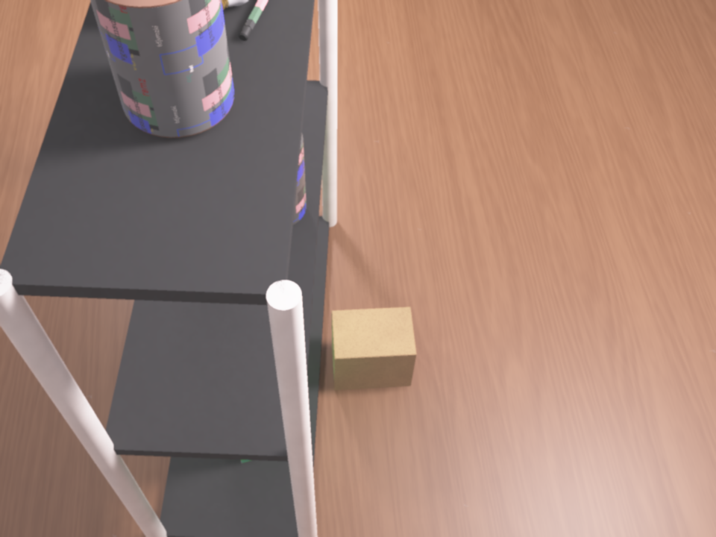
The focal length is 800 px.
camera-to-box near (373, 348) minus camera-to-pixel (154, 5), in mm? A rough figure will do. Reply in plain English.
The box near (373, 348) is farther from the camera than pixel (154, 5) by 496mm.
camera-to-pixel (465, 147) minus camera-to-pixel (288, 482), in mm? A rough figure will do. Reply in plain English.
Pixel (465, 147) is farther from the camera than pixel (288, 482) by 312mm.
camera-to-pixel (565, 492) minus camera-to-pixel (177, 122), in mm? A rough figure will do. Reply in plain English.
Pixel (565, 492) is farther from the camera than pixel (177, 122) by 419mm.
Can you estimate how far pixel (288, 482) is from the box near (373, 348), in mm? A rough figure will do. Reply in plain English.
Taking depth into account, the box near (373, 348) and pixel (288, 482) are 180mm apart.
